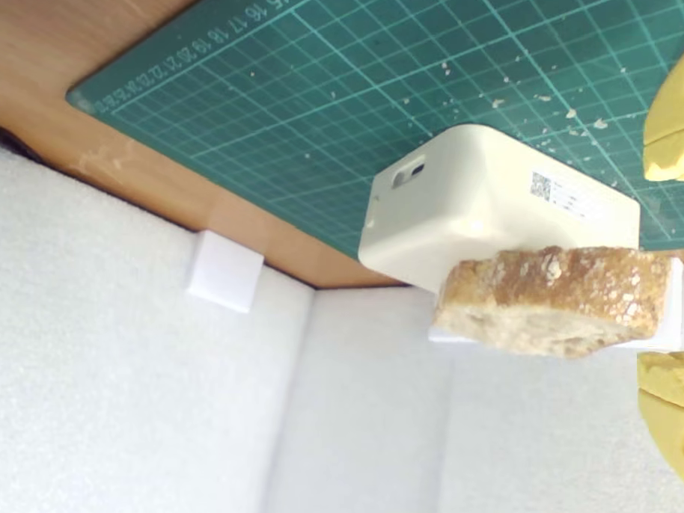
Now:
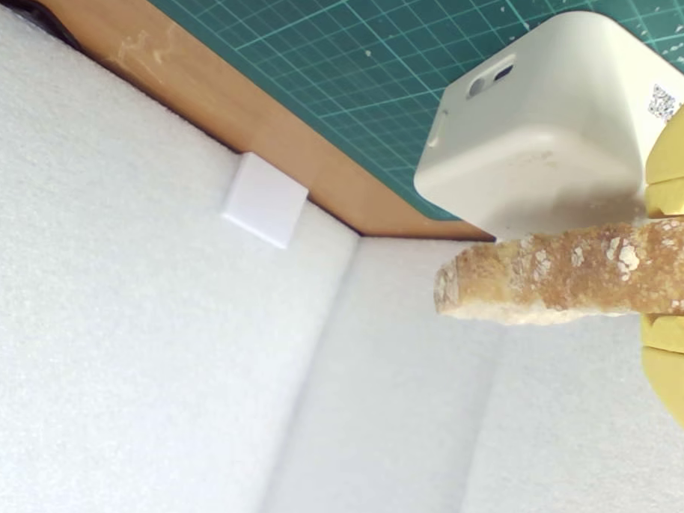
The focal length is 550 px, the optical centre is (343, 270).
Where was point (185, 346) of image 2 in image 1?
[164, 418]
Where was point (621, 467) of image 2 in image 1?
[564, 473]
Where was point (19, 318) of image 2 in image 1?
[8, 416]
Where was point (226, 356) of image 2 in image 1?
[203, 421]
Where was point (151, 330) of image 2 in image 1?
[131, 408]
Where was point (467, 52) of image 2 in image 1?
[387, 152]
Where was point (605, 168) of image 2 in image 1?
[503, 242]
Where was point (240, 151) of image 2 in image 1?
[197, 230]
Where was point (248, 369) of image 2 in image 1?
[226, 431]
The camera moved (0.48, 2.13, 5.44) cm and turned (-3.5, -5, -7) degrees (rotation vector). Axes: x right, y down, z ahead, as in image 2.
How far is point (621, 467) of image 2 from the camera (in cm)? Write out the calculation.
In image 1: (564, 473)
Lens distortion: small
Corrected for the turn = (564, 473) rotated by (3.5, 5, 7) degrees = (591, 471)
Parallax in x = 591 - 621 = -30 px
Pixels from centre = 591 - 343 = 248 px
Depth = (focal length * move right - pixels from centre * move ahead) / parallax = (550 * 0.48 - 248 * 5.44) / (-30) = (264 - 1349.12) / (-30) = -1085.12 / (-30) = 36.2 cm
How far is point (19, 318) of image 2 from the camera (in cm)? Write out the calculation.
In image 1: (8, 416)
Lens distortion: small
Corrected for the turn = (8, 416) rotated by (3.5, 5, 7) degrees = (62, 338)
Parallax in x = 62 - 19 = 43 px
Pixels from centre = 62 - 343 = -281 px
Depth = (focal length * move right - pixels from centre * move ahead) / parallax = (550 * 0.48 - (-281) * 5.44) / 43 = (264 - (-1528.64)) / 43 = 1792.64 / 43 = 41.7 cm
